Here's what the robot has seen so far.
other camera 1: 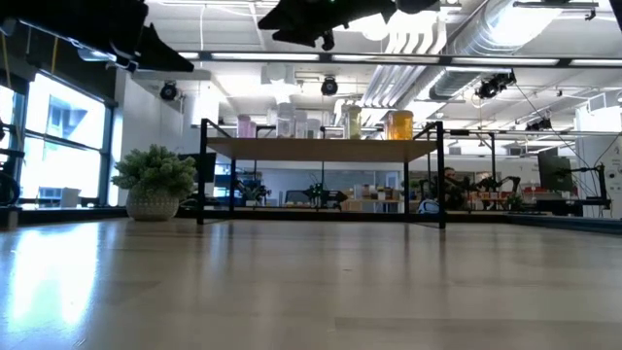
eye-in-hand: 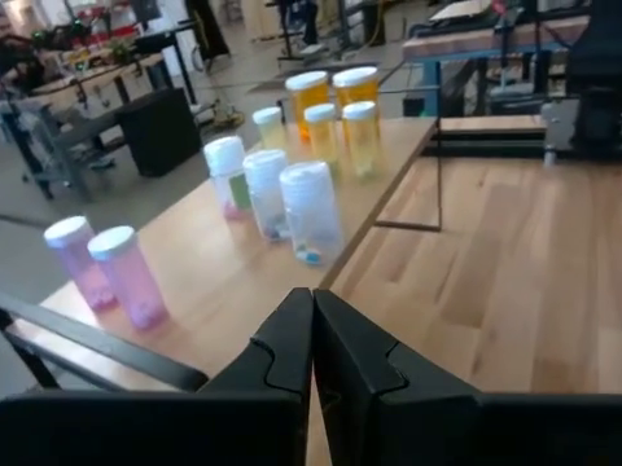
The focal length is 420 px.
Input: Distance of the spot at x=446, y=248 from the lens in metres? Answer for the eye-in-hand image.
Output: Around 0.505 meters.
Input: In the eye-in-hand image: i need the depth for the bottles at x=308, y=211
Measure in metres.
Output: Around 0.268 meters.
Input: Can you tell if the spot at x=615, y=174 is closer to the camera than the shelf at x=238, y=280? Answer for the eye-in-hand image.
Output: No.
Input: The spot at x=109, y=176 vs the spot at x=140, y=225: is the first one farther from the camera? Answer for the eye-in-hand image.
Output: Yes.
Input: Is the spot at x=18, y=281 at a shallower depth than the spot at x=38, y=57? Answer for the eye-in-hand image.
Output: Yes.
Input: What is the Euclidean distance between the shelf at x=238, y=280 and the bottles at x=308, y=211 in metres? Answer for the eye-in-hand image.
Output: I'd say 0.065 meters.
